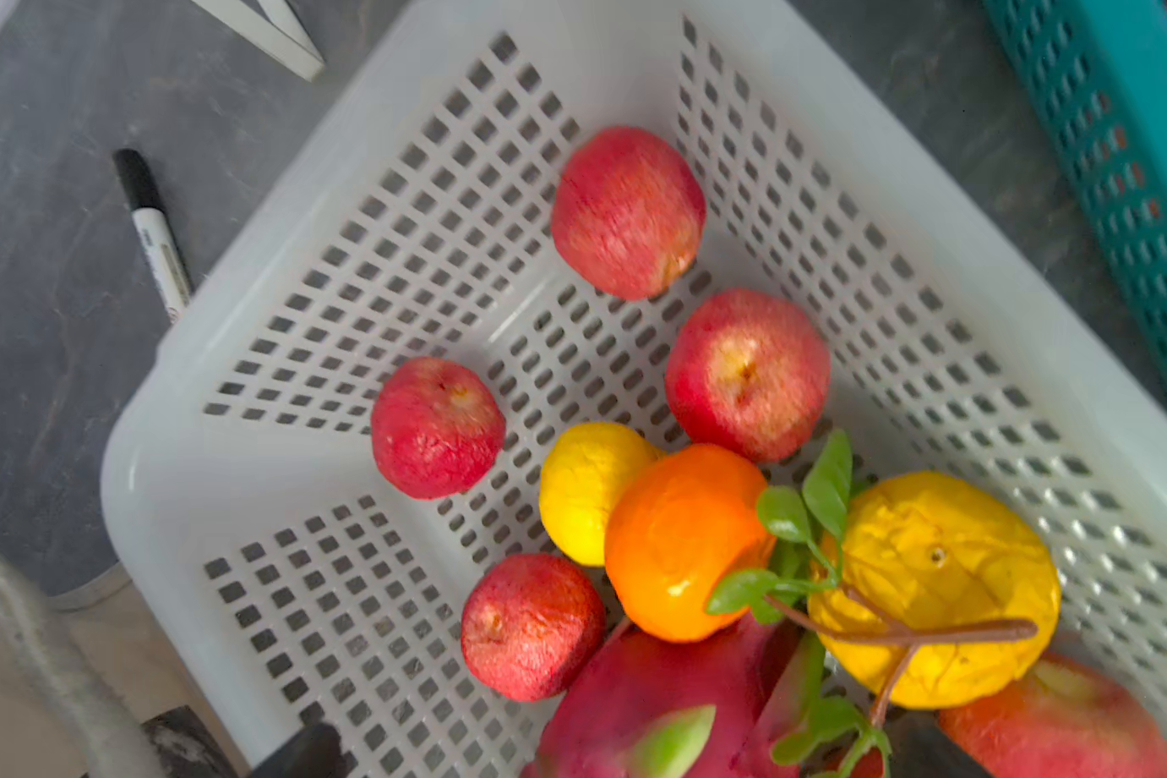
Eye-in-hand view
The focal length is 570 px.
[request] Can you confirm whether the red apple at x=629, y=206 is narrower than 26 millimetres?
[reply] No.
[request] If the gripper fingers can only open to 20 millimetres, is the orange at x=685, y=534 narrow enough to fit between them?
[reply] No.
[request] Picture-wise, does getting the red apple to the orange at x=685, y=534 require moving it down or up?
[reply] Down.
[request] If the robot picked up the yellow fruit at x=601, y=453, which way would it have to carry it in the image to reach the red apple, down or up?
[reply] Up.
